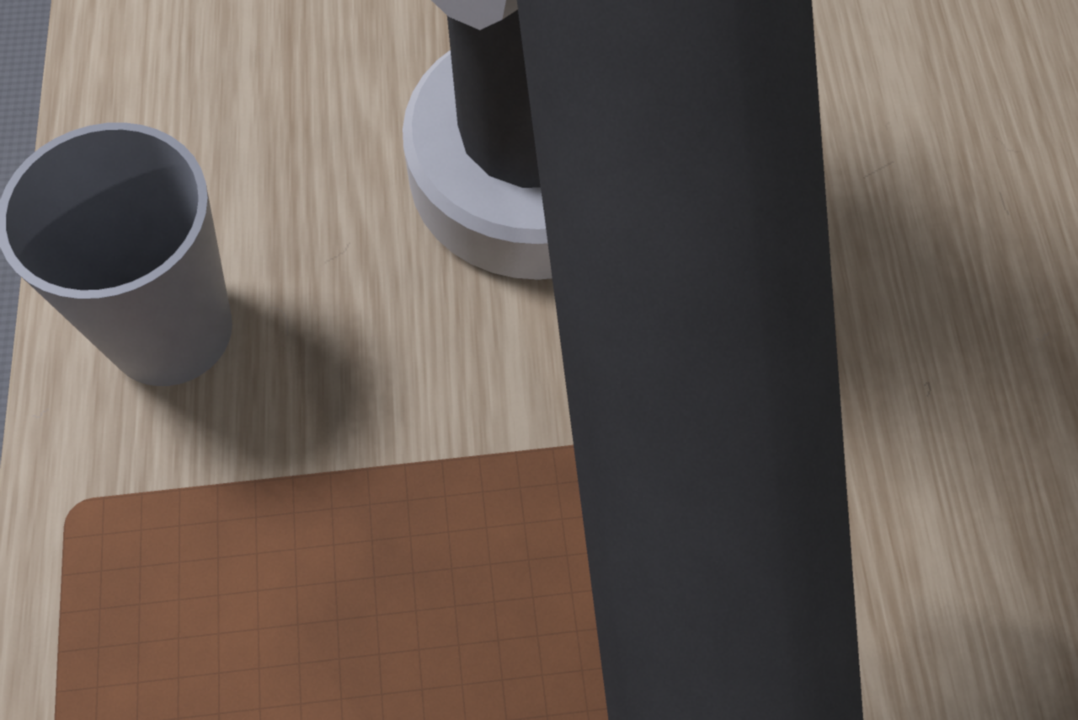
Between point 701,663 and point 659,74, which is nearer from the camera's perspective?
point 659,74

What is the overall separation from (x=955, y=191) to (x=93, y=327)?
346mm

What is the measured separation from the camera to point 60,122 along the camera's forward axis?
0.56m

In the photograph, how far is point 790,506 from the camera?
281mm

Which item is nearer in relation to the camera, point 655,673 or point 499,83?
point 655,673

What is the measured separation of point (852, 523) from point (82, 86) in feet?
1.23

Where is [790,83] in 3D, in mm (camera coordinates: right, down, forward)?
(51, -56, 263)

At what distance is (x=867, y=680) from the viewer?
1.476 feet

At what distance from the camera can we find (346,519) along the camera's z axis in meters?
0.48

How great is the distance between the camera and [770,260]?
0.27 meters

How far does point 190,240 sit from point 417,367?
0.364ft

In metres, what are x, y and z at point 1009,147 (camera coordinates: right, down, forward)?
(0.200, -0.090, 0.550)

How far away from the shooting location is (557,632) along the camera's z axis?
0.46 metres

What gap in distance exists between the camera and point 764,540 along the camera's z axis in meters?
0.28

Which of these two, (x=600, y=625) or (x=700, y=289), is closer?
(x=700, y=289)

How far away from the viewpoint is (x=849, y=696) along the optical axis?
0.30m

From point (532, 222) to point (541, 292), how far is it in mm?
37
